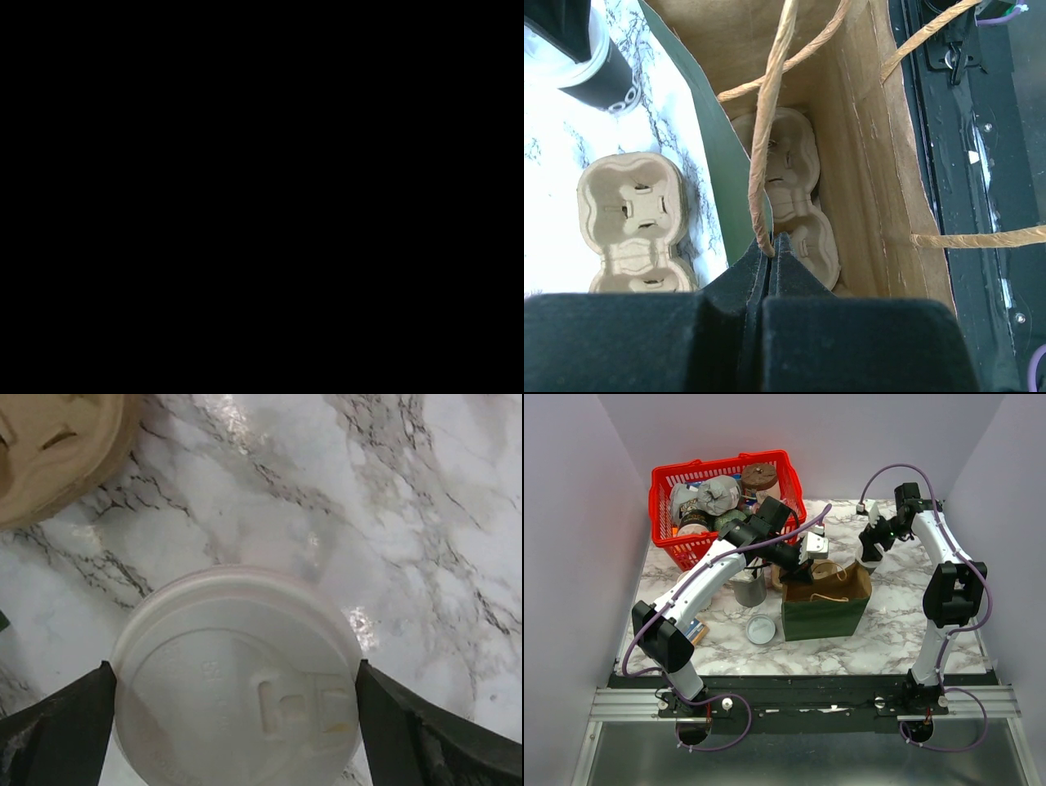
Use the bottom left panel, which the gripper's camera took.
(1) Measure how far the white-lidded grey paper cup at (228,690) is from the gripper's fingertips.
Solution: 0.2 inches.
